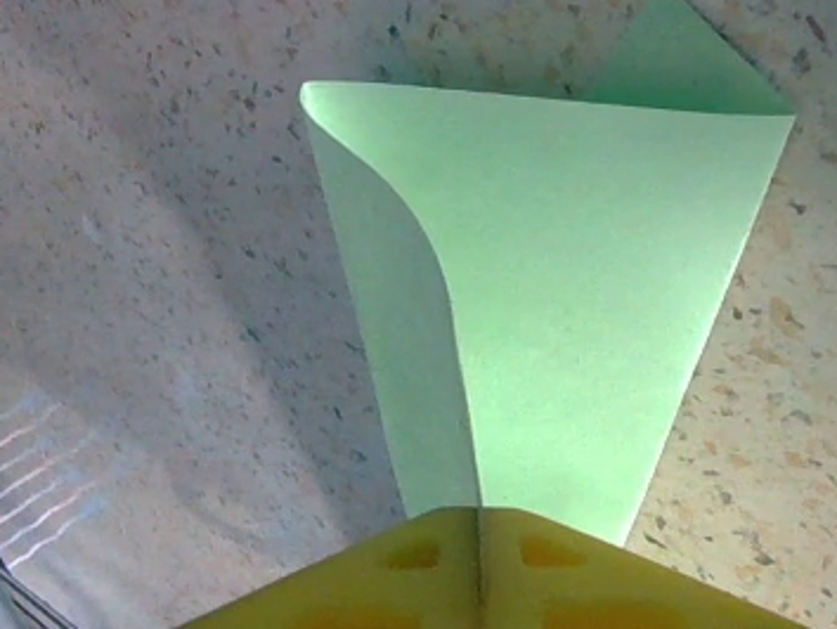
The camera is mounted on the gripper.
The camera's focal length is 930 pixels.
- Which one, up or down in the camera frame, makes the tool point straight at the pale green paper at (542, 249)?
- Up
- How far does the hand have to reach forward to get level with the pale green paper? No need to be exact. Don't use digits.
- Four centimetres
